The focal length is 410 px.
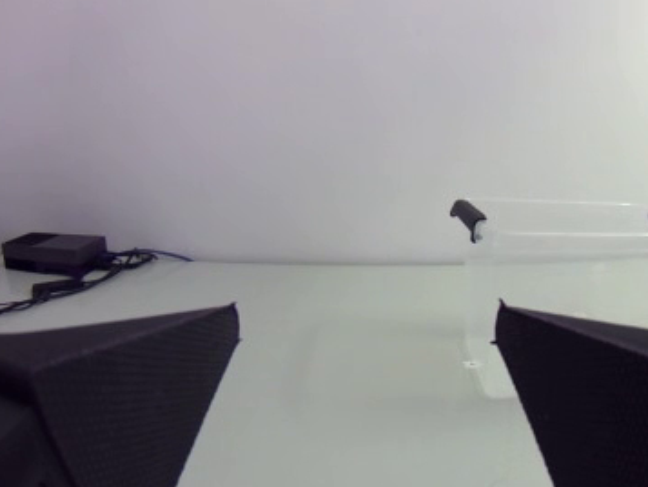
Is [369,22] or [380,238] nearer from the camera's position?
[369,22]

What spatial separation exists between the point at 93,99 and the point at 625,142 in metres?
1.172

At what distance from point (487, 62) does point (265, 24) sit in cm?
43.4

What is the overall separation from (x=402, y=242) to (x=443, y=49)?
0.385m

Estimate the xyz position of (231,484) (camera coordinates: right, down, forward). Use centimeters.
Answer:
(-7.6, 18.8, 27.7)

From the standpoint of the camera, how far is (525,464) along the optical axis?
0.275 meters

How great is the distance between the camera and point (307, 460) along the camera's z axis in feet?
1.010

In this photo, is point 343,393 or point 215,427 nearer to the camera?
point 215,427

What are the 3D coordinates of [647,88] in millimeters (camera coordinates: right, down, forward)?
(725, -340, 669)

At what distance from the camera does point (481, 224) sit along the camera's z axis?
0.336 metres

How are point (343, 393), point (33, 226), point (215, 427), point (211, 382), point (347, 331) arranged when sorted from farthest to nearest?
point (33, 226)
point (347, 331)
point (343, 393)
point (215, 427)
point (211, 382)

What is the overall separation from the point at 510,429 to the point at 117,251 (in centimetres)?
81.9

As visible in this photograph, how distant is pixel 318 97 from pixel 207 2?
0.989 feet

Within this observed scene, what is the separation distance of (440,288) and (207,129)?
52.3 cm

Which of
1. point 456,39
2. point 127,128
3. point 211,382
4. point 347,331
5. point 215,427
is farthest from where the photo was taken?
point 127,128

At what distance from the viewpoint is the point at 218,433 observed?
33.8 cm

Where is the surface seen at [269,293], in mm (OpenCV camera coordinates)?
(-90, 82, 668)

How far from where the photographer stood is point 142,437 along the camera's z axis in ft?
0.209

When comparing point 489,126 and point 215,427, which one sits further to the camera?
point 489,126

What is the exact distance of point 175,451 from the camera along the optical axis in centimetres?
7.4

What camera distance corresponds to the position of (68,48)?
72.2 cm

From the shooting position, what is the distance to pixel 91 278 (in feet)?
2.300

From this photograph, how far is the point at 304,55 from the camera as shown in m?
0.710
